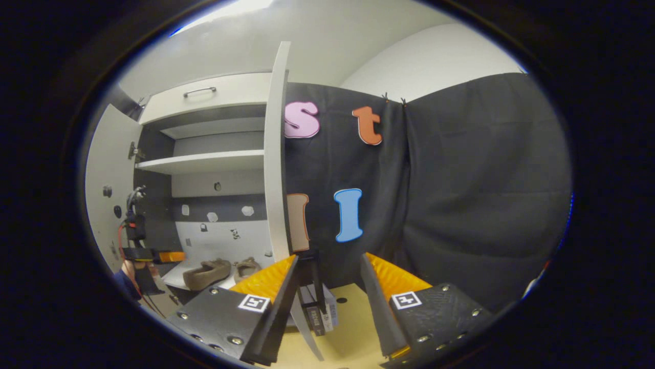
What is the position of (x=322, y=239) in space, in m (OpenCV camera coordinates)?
(-0.036, 0.298, 0.814)

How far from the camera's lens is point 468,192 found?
58.5cm

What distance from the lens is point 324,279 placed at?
0.85 meters

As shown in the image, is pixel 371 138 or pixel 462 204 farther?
pixel 371 138

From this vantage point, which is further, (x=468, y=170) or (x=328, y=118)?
(x=328, y=118)

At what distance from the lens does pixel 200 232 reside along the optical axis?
542mm

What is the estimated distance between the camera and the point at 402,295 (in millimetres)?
65

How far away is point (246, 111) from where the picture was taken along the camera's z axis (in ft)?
1.34

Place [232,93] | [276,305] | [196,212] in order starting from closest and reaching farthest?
1. [276,305]
2. [232,93]
3. [196,212]

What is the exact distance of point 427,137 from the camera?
81.1cm

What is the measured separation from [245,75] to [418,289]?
0.65m

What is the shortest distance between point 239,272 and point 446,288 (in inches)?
22.14

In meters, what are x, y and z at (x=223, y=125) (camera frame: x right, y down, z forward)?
(-0.391, -0.263, 0.487)

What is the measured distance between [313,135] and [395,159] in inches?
18.53

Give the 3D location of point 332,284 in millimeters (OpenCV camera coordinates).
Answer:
(22, 674, 869)

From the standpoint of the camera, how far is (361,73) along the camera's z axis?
2.01 meters

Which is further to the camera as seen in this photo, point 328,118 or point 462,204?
point 328,118

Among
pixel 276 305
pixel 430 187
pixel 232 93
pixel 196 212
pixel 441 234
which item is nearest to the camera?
pixel 276 305

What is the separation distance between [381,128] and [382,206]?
1.714ft

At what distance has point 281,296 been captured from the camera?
0.08 metres

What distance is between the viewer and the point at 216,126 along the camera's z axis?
47.9 cm

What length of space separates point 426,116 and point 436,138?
19.4 cm

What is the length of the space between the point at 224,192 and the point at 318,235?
1.637 feet
